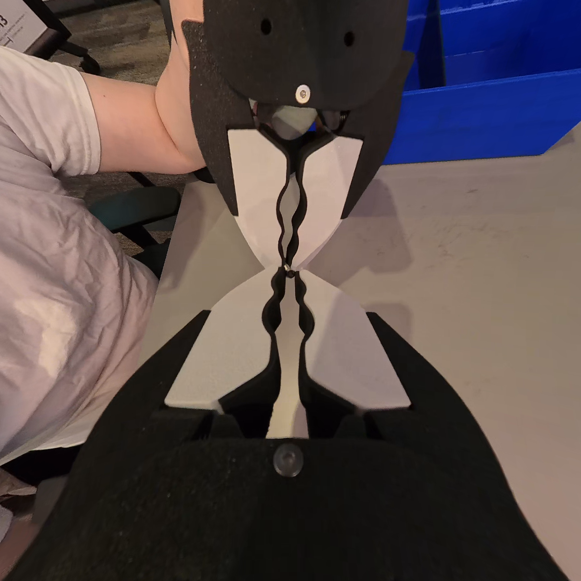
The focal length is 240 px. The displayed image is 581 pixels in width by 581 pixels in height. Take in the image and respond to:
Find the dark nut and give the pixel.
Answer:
[291,274]

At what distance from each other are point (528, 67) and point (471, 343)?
0.375 metres

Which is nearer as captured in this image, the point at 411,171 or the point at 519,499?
the point at 519,499

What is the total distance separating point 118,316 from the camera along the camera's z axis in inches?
14.20

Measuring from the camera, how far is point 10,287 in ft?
0.841

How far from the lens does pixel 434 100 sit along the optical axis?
9.14 inches

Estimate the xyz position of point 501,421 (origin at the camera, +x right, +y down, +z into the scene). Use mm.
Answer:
(196, 121, 227)

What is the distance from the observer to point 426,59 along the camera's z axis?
317mm

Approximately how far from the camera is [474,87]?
217 mm

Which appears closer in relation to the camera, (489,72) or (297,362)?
(297,362)

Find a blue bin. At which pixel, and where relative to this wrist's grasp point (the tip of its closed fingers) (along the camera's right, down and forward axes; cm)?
(503,110), offset (20.8, -16.6, 9.5)

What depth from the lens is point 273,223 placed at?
0.137m

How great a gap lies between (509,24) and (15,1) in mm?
776

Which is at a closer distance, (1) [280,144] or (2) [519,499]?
(1) [280,144]

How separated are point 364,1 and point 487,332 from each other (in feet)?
0.920

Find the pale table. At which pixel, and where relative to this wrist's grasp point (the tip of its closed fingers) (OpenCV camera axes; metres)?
(456, 251), offset (0.190, -0.034, 0.136)

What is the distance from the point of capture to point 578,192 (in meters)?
0.271

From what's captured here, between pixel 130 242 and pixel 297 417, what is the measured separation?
4.489ft

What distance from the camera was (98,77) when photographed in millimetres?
273

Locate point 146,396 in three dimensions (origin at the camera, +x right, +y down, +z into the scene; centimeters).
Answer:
(-3.7, 2.8, 6.3)
